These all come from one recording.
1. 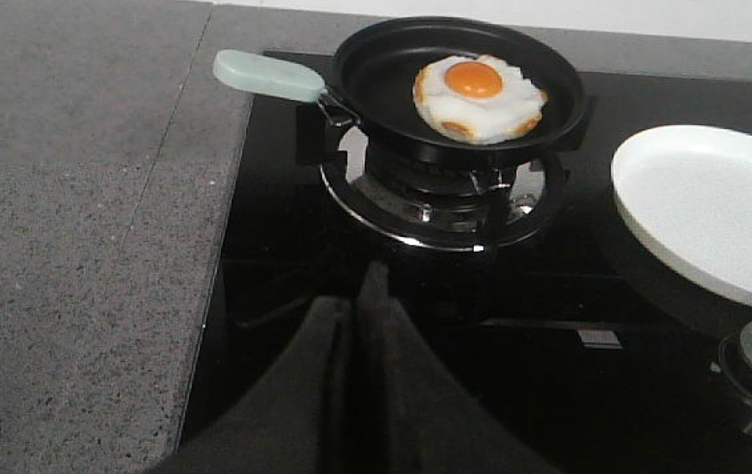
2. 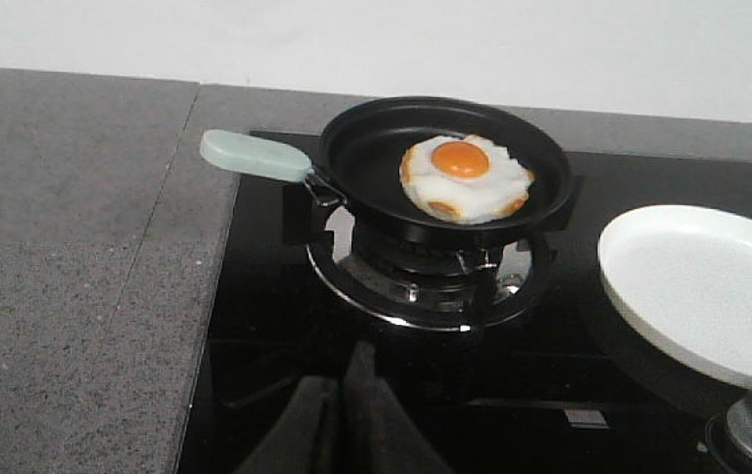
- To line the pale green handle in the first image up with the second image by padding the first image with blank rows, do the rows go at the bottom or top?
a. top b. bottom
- a
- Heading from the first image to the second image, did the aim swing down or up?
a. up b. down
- a
